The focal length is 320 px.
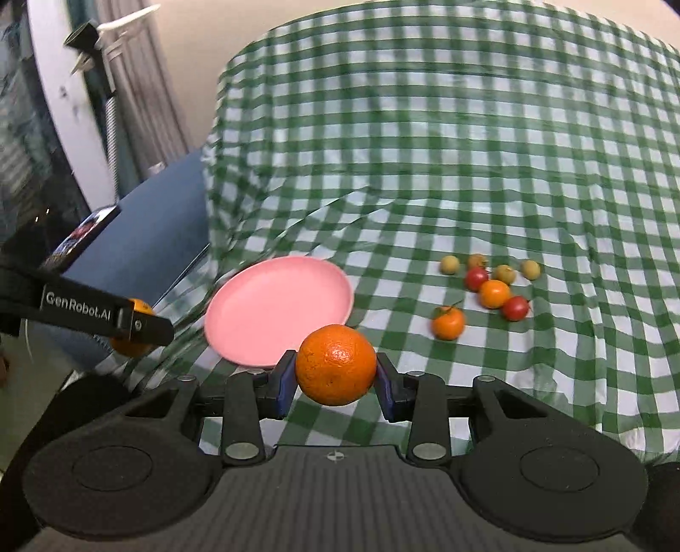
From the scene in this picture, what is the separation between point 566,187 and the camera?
0.46 metres

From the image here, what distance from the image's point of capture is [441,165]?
574 mm

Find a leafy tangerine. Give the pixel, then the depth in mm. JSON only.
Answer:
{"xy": [447, 324], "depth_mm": 335}

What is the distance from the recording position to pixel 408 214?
21.72 inches

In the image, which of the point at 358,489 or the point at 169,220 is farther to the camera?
the point at 169,220

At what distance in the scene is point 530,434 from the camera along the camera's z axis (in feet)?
0.18

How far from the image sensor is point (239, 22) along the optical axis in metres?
0.68

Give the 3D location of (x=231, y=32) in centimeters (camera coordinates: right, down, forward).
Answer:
(-32.7, -77.4, 70.5)

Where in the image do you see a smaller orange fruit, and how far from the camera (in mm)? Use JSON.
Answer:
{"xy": [493, 294], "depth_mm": 358}

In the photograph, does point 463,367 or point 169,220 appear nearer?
point 463,367

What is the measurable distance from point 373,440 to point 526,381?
0.536 feet

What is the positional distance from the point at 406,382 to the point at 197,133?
121.6 centimetres

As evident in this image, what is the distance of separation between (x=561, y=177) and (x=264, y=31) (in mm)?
855

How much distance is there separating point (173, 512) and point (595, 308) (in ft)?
1.50

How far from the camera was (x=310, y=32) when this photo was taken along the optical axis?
1.836 feet

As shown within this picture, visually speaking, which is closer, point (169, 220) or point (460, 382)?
point (460, 382)

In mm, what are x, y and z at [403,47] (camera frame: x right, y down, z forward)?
(136, -498, 523)

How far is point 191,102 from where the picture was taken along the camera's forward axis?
3.014ft

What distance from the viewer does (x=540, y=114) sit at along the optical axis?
48.0 cm
